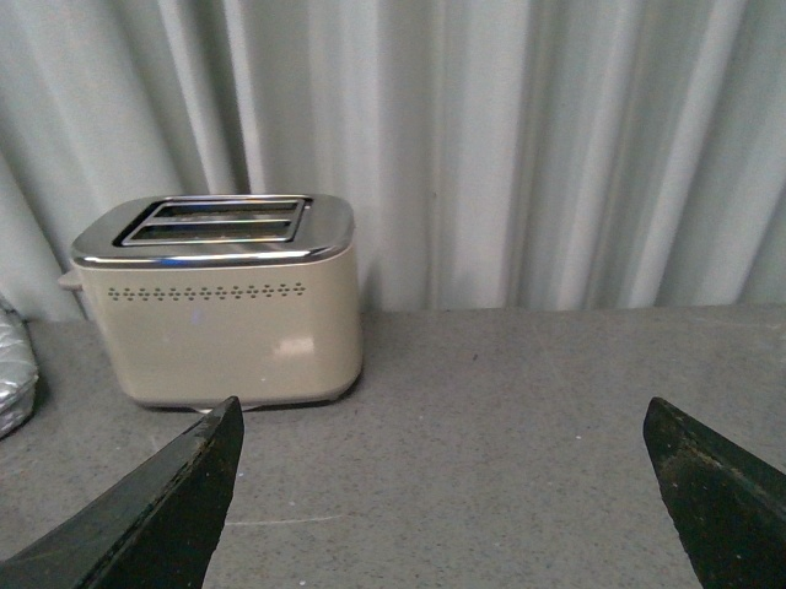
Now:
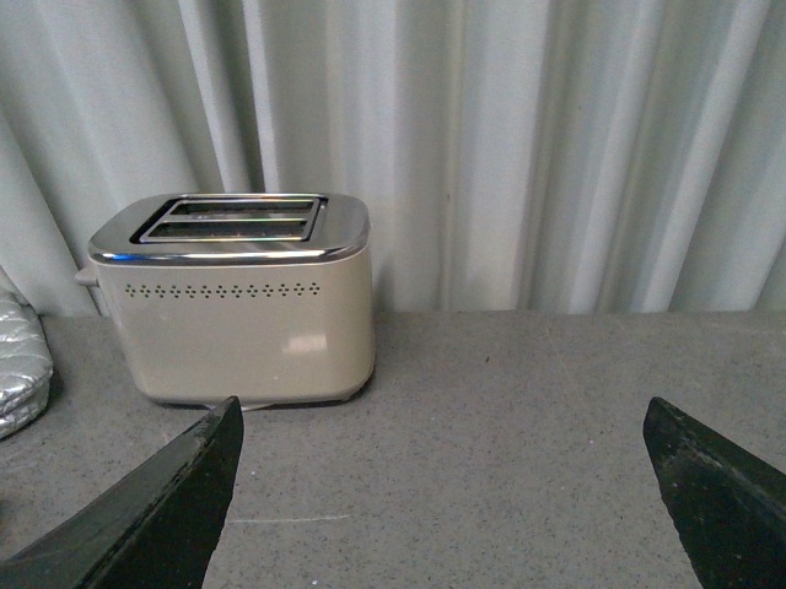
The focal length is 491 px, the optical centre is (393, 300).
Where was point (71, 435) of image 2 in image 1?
[57, 440]
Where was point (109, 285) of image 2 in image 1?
[93, 289]
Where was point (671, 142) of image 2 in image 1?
[653, 139]
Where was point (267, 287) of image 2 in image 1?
[251, 288]
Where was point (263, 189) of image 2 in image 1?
[248, 191]
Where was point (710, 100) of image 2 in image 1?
[690, 96]
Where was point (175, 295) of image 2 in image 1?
[158, 297]
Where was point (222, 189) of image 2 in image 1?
[207, 191]
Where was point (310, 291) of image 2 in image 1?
[294, 292]
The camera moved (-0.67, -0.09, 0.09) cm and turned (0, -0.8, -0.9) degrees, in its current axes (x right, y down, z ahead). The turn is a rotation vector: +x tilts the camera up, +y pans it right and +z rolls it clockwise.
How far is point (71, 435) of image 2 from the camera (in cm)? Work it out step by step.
Match in image 1: (57, 440)
Lens distortion: small
Without the rotation = (57, 440) rotated by (0, 0.8, 0.9) degrees = (65, 433)
Parallax in x = 65 - 71 = -6 px, too small to triangulate
Depth ≈ 47.6 cm
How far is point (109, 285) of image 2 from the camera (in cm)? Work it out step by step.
Match in image 1: (93, 289)
Lens distortion: small
Without the rotation = (93, 289) rotated by (0, 0.8, 0.9) degrees = (103, 284)
Parallax in x = 103 - 109 = -6 px, too small to triangulate
Depth ≈ 42.3 cm
